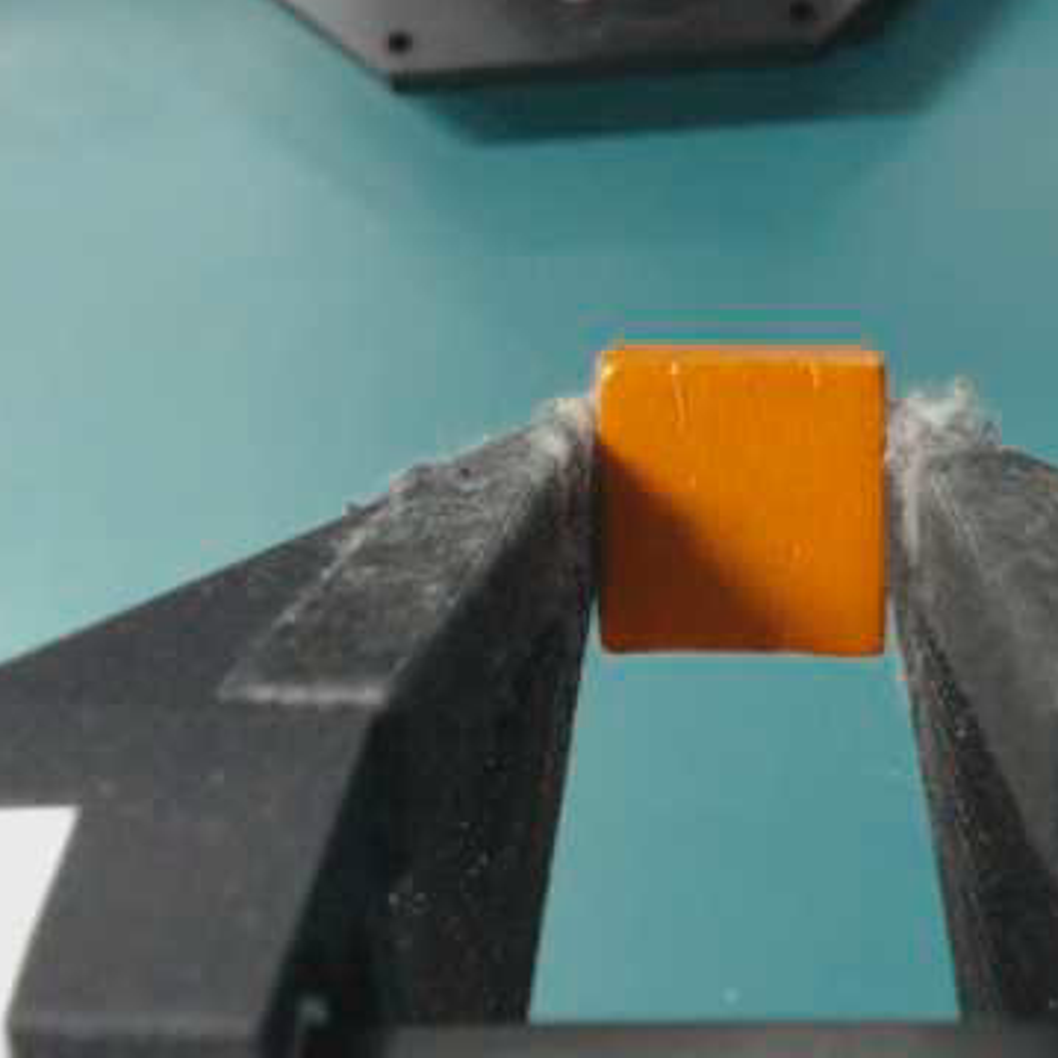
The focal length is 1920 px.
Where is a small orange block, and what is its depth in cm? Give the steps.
Location: (741, 496)
Endpoints: (739, 346), (739, 652)
Size in pixels = 652 - 346 = 306 px
True size: about 2.6 cm
Depth = focal length * true size / size in pixels = 1920 * 2.6 / 306 = 16.3 cm
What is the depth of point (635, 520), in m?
0.159
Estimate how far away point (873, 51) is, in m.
0.387
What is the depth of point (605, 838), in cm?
32.5
